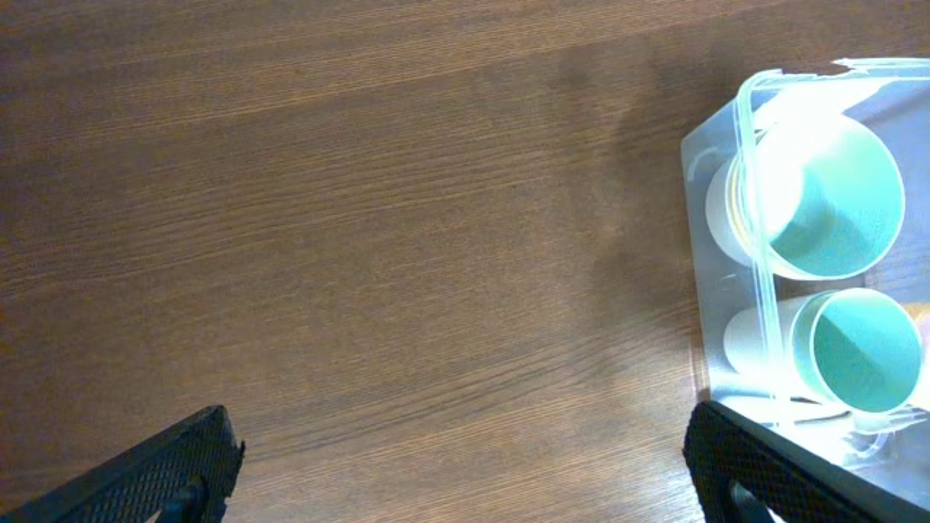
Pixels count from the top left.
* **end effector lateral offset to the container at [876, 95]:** right by 29.8 cm
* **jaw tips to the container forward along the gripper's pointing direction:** 28.9 cm
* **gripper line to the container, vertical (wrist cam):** up by 3.2 cm
